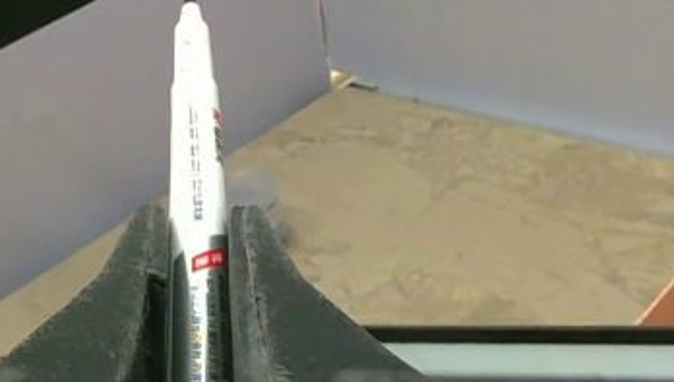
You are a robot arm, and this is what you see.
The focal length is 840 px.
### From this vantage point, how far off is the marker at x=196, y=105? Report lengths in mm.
160 millimeters

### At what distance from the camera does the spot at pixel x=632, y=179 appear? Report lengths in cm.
69.9 centimeters

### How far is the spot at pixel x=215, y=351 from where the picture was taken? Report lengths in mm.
86 millimeters

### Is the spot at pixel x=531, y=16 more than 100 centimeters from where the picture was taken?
no

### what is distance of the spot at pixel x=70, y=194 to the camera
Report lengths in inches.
29.0 inches

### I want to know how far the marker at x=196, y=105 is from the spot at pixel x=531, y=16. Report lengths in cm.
64.1 centimeters

